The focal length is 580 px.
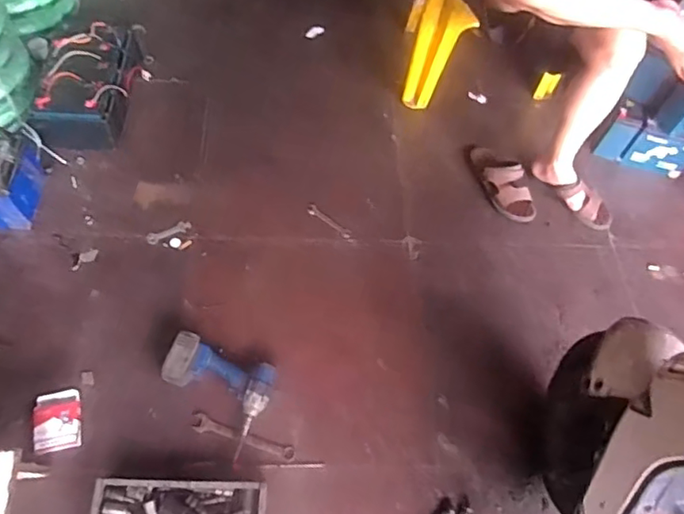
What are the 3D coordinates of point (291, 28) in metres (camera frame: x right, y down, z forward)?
(-0.185, -0.825, 2.065)

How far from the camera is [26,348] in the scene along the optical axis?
144.9 centimetres

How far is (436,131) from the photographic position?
1957 mm

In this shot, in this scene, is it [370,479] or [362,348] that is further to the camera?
[362,348]

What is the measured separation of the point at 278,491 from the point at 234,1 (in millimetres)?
1700

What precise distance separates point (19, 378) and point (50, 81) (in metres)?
0.84

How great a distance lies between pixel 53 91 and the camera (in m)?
1.64

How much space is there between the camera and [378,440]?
4.276 ft

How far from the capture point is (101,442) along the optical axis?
1.31 meters

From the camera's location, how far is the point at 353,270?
160.9 centimetres

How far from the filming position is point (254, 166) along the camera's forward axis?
1687 millimetres

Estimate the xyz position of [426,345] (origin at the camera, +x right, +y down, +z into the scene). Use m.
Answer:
(0.218, 0.229, 1.517)

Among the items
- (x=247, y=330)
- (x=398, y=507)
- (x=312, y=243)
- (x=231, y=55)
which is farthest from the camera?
(x=231, y=55)

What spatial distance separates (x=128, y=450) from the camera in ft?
4.29

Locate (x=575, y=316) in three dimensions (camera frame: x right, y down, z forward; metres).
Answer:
(0.618, 0.155, 1.554)

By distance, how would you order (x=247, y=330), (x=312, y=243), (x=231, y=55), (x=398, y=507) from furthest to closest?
(x=231, y=55) > (x=312, y=243) > (x=247, y=330) > (x=398, y=507)

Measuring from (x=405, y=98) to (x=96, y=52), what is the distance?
969 millimetres

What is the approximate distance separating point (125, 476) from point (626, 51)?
5.023 feet

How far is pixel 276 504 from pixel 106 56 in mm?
1347

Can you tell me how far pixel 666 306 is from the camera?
1571 mm

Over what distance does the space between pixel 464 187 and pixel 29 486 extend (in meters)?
1.39

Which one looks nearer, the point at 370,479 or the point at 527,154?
the point at 370,479

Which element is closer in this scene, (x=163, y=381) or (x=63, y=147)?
(x=163, y=381)
